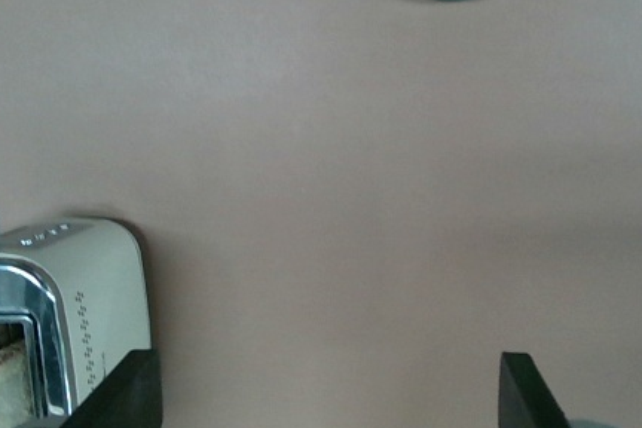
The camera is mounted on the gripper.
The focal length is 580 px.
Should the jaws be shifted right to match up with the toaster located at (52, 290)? nope
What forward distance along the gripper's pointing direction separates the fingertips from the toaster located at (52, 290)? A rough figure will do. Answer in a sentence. In the gripper's forward direction, the gap from the tips to the toaster located at (52, 290) measures 0.32 m.
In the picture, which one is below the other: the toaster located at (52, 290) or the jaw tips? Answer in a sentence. In the picture, the jaw tips are below the toaster located at (52, 290).
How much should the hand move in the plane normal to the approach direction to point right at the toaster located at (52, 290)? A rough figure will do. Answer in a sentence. The alignment correction needed for the toaster located at (52, 290) in the gripper frame is 0.26 m left and 0.07 m down.
